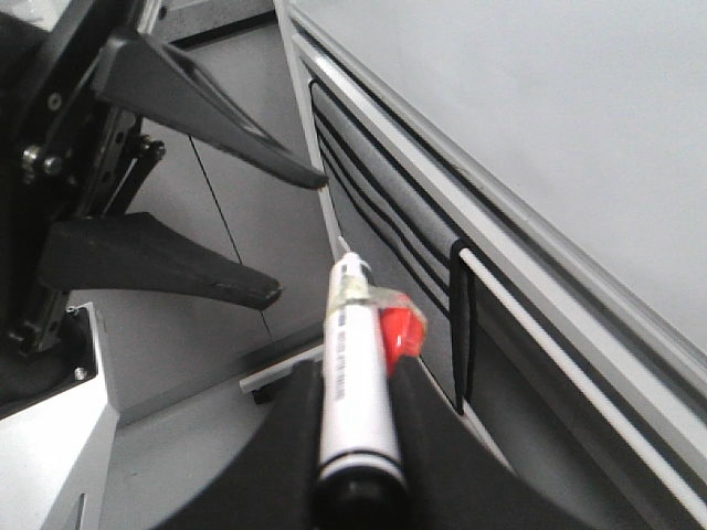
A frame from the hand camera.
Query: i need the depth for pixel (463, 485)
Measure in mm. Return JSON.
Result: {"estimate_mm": 69}
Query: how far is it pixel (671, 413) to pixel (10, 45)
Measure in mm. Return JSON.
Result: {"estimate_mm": 329}
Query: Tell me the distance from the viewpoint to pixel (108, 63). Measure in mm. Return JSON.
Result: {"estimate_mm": 159}
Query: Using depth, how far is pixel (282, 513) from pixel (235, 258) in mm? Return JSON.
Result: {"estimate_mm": 931}
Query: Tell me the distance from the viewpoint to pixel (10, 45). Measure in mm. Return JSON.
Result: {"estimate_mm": 162}
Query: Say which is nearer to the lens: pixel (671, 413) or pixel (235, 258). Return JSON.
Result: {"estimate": "pixel (671, 413)"}
